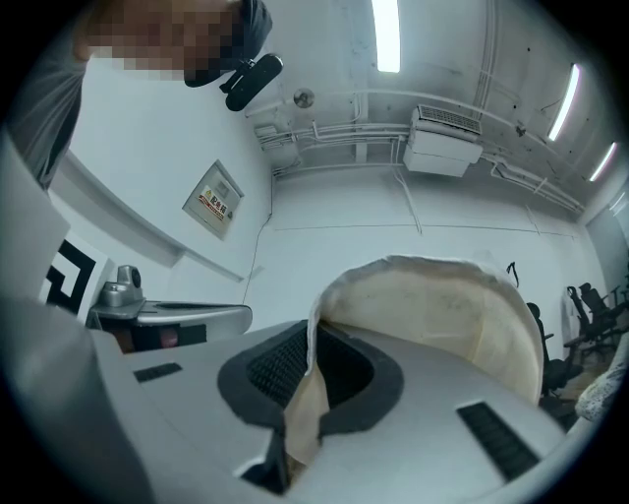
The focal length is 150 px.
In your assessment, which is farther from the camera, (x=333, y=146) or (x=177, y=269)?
(x=333, y=146)

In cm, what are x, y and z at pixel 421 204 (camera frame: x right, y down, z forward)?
(121.1, -51.8, 144.0)

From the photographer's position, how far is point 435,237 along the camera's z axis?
4.086ft

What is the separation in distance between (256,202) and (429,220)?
73.98 inches

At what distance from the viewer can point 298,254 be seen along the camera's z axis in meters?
1.435

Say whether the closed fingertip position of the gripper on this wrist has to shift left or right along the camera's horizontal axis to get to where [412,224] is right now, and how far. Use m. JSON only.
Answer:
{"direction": "right", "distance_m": 1.010}

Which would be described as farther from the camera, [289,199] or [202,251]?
[289,199]

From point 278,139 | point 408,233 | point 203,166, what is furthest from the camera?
point 278,139

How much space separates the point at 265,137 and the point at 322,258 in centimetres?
151.8

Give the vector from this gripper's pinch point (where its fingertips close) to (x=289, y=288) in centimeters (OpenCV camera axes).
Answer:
(-21.6, 29.4, 118.4)

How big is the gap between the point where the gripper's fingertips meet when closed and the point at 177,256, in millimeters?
1114

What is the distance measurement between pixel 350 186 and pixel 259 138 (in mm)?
1224

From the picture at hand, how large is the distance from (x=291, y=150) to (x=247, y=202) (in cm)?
87.6

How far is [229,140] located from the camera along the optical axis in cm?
102.1

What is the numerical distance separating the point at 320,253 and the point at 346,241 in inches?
10.69

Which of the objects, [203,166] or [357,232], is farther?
[357,232]

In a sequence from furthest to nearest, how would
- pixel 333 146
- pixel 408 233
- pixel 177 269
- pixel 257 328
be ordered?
pixel 333 146 → pixel 408 233 → pixel 257 328 → pixel 177 269

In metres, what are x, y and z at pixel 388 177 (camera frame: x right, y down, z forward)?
(0.950, -0.925, 1.681)

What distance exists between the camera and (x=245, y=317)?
0.124 meters

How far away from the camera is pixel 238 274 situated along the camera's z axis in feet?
4.030

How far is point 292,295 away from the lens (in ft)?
4.131

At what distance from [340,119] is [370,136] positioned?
1.277 ft

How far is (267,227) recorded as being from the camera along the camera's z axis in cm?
163.4

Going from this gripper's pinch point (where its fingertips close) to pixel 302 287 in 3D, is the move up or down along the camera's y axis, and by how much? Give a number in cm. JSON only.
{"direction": "down", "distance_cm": 28.0}

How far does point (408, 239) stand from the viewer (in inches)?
50.98

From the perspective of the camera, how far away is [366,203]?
156.8 cm

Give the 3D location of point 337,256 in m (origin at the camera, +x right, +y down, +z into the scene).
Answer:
(0.213, 0.060, 1.355)
